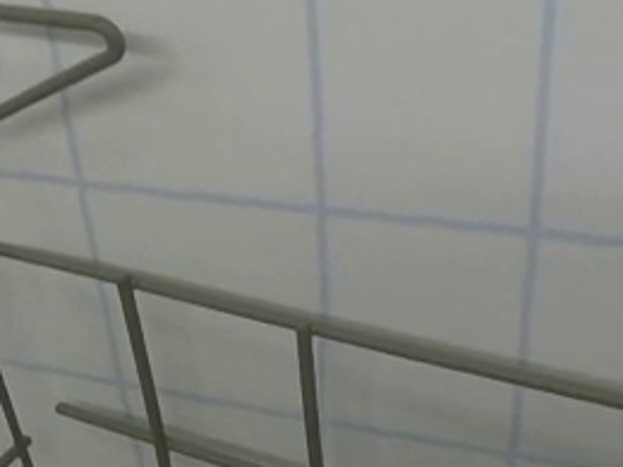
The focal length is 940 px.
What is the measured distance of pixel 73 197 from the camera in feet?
1.007

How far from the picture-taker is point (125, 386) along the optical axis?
0.341 m

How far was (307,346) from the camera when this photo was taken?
270mm

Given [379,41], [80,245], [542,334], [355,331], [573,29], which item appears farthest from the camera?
[80,245]

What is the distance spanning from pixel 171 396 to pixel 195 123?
0.108 m

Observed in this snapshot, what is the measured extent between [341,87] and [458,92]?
32mm

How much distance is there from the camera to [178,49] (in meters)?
0.265

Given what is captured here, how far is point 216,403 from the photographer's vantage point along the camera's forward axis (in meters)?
0.328

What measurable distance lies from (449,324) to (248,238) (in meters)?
0.066

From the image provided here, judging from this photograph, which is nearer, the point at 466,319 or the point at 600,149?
the point at 600,149

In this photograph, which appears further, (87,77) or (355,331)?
(355,331)

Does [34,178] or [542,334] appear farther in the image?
[34,178]

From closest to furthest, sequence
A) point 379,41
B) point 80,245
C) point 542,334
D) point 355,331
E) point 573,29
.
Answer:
point 573,29, point 379,41, point 542,334, point 355,331, point 80,245

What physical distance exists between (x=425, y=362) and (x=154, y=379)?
10.3cm

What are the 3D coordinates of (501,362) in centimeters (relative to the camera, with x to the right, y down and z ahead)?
(5.7, 3.9, 27.5)

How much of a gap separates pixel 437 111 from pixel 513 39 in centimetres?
2.8

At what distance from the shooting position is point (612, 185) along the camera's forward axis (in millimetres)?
235

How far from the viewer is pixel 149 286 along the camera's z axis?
296mm

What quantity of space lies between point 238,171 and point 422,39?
0.071m

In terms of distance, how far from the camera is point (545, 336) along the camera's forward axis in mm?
265

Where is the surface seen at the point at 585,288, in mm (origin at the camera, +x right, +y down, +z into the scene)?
(75, 15, 252)

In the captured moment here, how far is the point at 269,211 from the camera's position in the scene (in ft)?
0.919

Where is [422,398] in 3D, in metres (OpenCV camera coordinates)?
(0.035, 0.052, 0.294)
